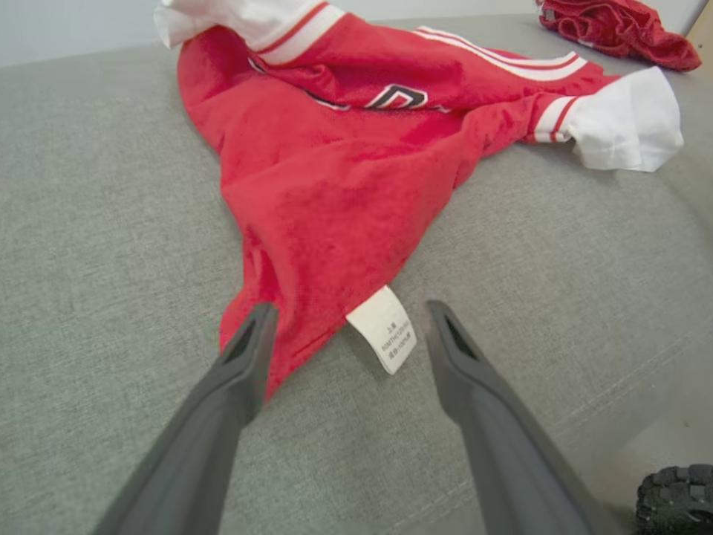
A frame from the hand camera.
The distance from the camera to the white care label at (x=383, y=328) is 15.6 centimeters.
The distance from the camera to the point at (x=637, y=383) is 19.5 centimeters.
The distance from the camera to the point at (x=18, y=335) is 14.0 centimeters.
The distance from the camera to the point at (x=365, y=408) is 15.7 centimeters.
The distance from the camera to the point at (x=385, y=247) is 16.4 centimeters.
